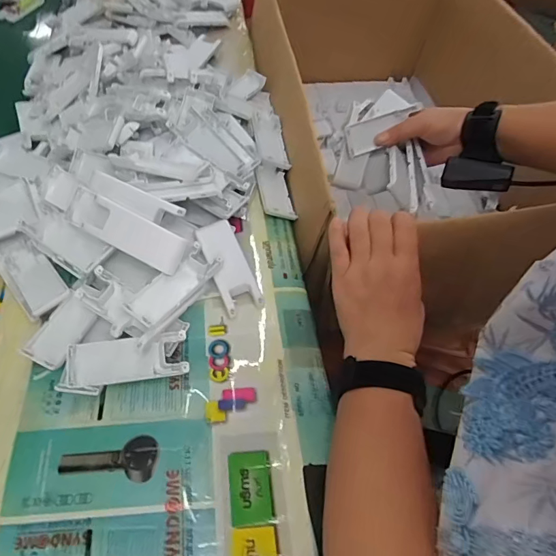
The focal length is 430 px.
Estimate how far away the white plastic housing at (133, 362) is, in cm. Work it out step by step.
Endpoints: (61, 380), (188, 363)
Real size ≈ 11.6 cm
Size in pixels = √((188 - 61)² + (380 - 363)²) = 128 px
Distance = focal length × real size / size in pixels = 430 × 11.6 / 128 = 39.0 cm
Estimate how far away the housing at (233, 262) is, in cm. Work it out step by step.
Endpoints: (221, 220), (258, 306)
Real size ≈ 9.6 cm
Size in pixels = √((258 - 221)² + (306 - 220)²) = 94 px
Distance = focal length × real size / size in pixels = 430 × 9.6 / 94 = 43.9 cm
